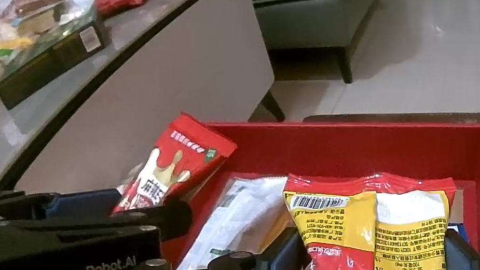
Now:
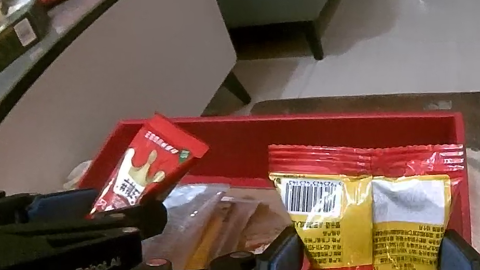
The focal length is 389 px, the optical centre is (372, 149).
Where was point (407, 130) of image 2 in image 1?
[446, 136]
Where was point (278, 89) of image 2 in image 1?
[311, 108]
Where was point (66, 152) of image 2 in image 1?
[125, 152]
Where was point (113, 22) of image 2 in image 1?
[171, 37]
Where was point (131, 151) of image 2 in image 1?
moved
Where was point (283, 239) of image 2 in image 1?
on the gripper
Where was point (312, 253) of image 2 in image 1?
moved
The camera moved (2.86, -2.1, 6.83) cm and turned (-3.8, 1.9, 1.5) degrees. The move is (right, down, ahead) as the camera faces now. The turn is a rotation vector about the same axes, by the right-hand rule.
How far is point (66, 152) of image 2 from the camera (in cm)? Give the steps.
Match in image 1: (125, 152)
Lens distortion: too large to triangulate
Depth by eye ≈ 36.9 cm
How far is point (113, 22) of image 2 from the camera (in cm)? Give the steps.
Match in image 1: (171, 37)
Lens distortion: too large to triangulate
Depth by eye ≈ 42.5 cm
